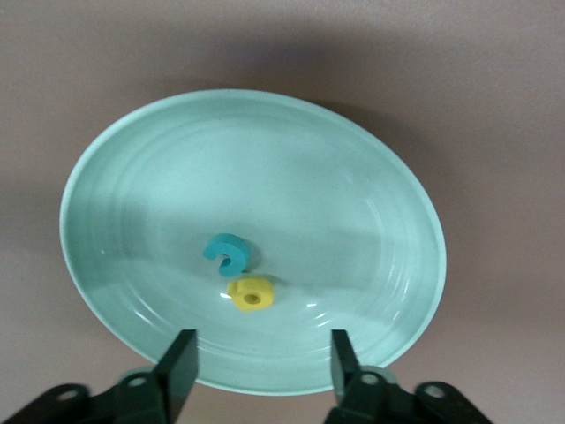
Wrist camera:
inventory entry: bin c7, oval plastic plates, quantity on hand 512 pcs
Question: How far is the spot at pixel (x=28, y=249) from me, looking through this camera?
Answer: Around 0.211 m

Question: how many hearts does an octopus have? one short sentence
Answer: an octopus has three hearts.

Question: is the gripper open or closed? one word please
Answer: open

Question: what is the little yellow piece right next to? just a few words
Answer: a small blue curved piece

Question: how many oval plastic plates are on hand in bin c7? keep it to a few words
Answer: 512 pcs

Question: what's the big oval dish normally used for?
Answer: it's normally used for serving or holding food.

